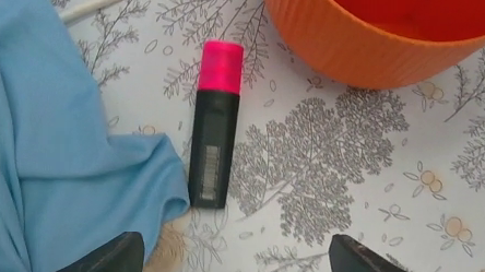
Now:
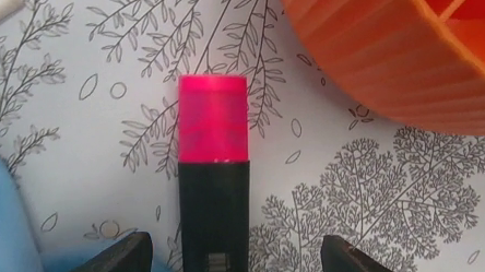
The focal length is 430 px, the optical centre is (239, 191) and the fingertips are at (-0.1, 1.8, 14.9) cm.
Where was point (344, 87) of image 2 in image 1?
[302, 56]
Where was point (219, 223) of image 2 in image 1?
[216, 127]
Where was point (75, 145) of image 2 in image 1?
[137, 78]
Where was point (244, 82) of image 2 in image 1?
[242, 50]
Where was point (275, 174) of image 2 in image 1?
[256, 111]
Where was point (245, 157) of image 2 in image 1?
[237, 92]
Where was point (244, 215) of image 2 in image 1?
[232, 130]
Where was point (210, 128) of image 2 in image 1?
[218, 71]
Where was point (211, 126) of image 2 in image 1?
[219, 70]
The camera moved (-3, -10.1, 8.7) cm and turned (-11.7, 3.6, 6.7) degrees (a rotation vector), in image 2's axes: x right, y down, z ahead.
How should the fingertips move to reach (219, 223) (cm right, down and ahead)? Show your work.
In image 1: (216, 127)
Lens distortion: small
With the camera's turn undone = (216, 127) rotated by (11.7, -3.6, -6.7) degrees = (174, 38)
Parallax in y = 38 − 223 = -185 px
Pixels from centre = 38 − 191 = -153 px
Depth = (focal length × move down − pixels from centre × move ahead) / parallax = (430 × (-10.1) − (-153) × 8.7) / (-185) = (-4343 − (-1331.1)) / (-185) = -3011.9 / (-185) = 16.3 cm
Right of the camera = (x − centre x) × depth / focal length = (219 − 239) × 16.3 / 430 = -0.8 cm
Down from the camera = (y − centre y) × depth / focal length = (223 − 191) × 16.3 / 430 = 1.2 cm
From the fingertips = (right, down, depth) − fingertips = (-0.8, 1.2, 16.3) − (-0.1, 1.8, 14.9) = (-0.7, -0.6, 1.4) cm
Would the fingertips close on that exact spot? maybe
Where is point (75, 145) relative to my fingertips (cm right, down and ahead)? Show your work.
In image 1: (137, 78)
Lens distortion: small
With the camera's turn undone = (137, 78) rotated by (11.7, -3.6, -6.7) degrees = (80, -10)
Parallax in y = -10 − 145 = -155 px
Pixels from centre = -10 − 191 = -201 px
Depth = (focal length × move down − pixels from centre × move ahead) / parallax = (430 × (-10.1) − (-201) × 8.7) / (-155) = (-4343 − (-1748.7)) / (-155) = -2594.3 / (-155) = 16.7 cm
Right of the camera = (x − centre x) × depth / focal length = (75 − 239) × 16.7 / 430 = -6.4 cm
Down from the camera = (y − centre y) × depth / focal length = (145 − 191) × 16.7 / 430 = -1.8 cm
From the fingertips = (right, down, depth) − fingertips = (-6.4, -1.8, 16.7) − (-0.1, 1.8, 14.9) = (-6.3, -3.6, 1.8) cm
Would the fingertips close on that exact spot? no
